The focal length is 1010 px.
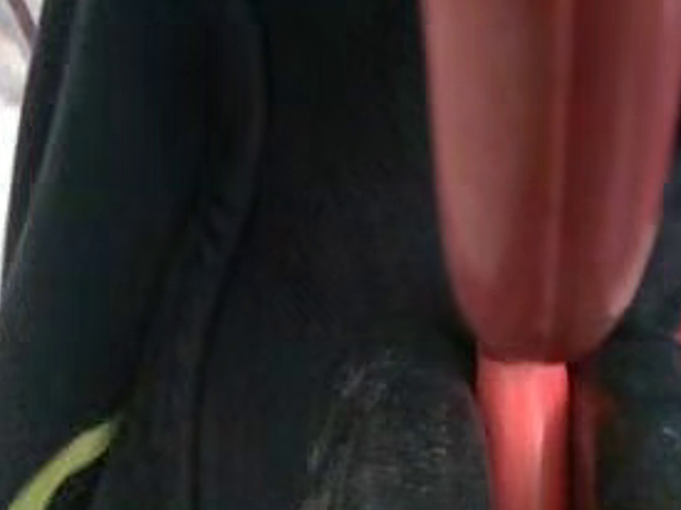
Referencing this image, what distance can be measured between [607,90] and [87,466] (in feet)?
0.43

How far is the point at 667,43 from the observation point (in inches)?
2.44

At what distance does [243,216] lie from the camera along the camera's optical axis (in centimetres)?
13.0

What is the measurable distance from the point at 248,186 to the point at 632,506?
2.93 inches

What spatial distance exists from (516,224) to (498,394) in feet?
0.05

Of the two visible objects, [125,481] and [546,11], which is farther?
[125,481]

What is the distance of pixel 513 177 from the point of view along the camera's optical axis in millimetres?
68

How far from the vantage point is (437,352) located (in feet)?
0.26

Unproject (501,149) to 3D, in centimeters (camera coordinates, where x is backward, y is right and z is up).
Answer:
(-6.7, 1.1, 0.7)

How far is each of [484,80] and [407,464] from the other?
0.03 meters

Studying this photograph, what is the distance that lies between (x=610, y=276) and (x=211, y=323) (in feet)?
0.26

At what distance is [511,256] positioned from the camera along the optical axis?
73mm

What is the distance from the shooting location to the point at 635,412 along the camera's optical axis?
7.2 cm

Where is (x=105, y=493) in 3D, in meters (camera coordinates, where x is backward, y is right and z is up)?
(-0.171, -0.039, -0.040)

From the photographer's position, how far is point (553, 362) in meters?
0.08

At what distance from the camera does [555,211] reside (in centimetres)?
6.9

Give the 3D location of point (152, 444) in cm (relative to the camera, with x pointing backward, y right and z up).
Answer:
(-16.1, -3.0, -3.0)

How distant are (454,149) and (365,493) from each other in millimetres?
25

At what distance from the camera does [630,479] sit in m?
0.07
